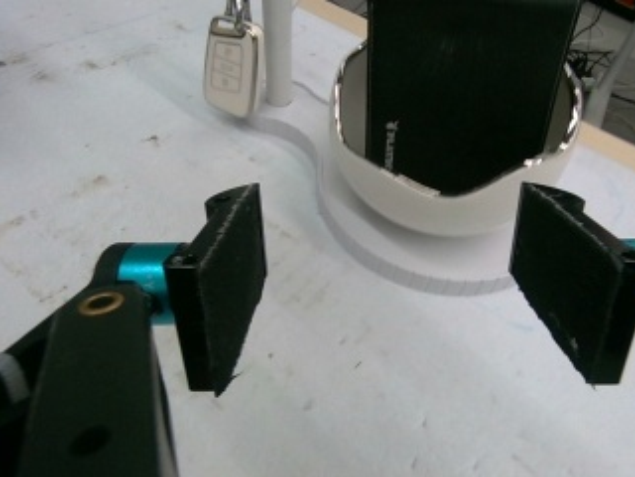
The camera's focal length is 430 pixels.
The wallet at 471,90 sits 8.3 inches from the camera.
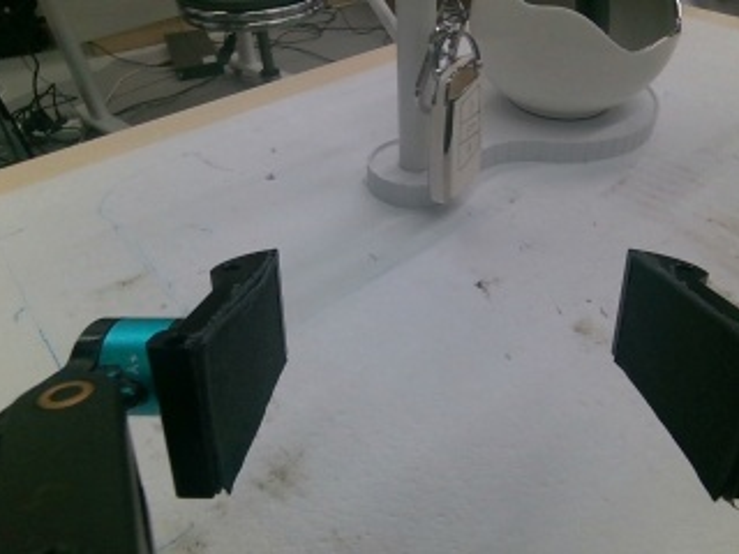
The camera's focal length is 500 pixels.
The key fob at 453,128 sits 9.9 inches from the camera.
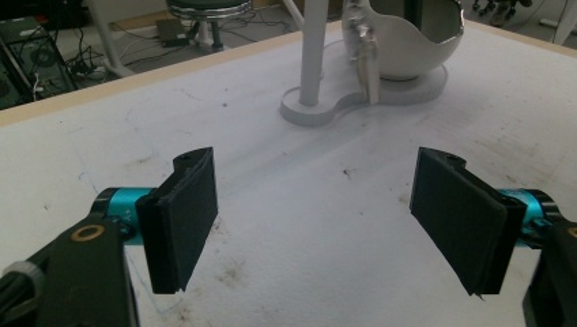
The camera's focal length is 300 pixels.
Point 119,153 sits 10.3 inches from the camera.
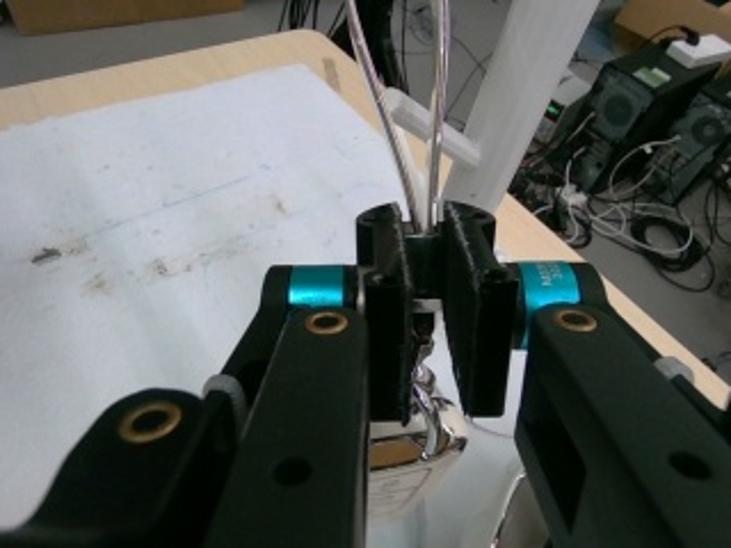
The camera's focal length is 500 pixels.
Point 592,202 sits 55.3 inches from the camera.
